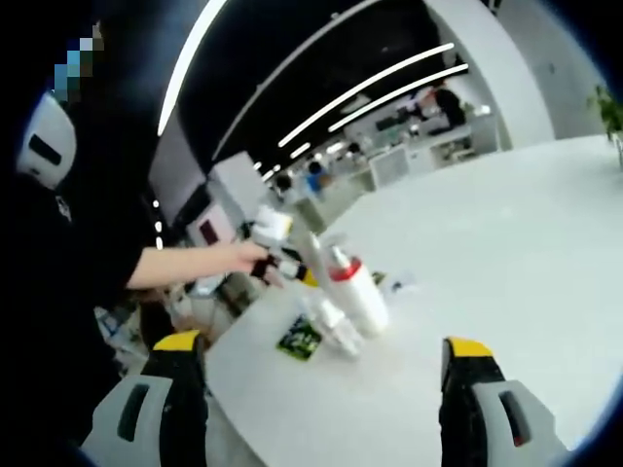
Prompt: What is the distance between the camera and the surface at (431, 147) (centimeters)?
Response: 185.2 cm.

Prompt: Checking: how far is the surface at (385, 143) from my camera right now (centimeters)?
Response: That's 455.4 cm.

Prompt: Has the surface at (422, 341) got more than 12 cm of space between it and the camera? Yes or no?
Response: yes

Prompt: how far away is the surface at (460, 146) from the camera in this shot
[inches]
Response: It's about 67.2 in away.

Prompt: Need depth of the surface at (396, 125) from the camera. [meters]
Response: About 4.128 m.

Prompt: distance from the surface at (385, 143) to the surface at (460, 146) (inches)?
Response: My estimate is 125.8 in.

